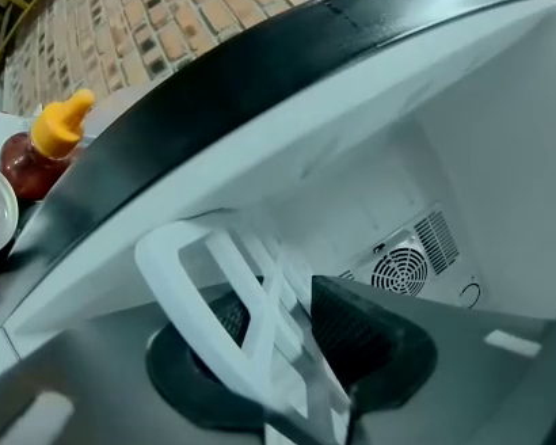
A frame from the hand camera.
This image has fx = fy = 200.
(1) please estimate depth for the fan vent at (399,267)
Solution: Close to 9.6in.
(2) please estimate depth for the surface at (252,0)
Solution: Close to 11.6in.
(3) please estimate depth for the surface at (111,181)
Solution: Close to 1.6in.
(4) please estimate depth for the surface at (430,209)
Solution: Close to 9.4in.
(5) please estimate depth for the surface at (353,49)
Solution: Close to 1.3in.
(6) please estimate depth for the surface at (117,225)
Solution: Close to 1.7in.
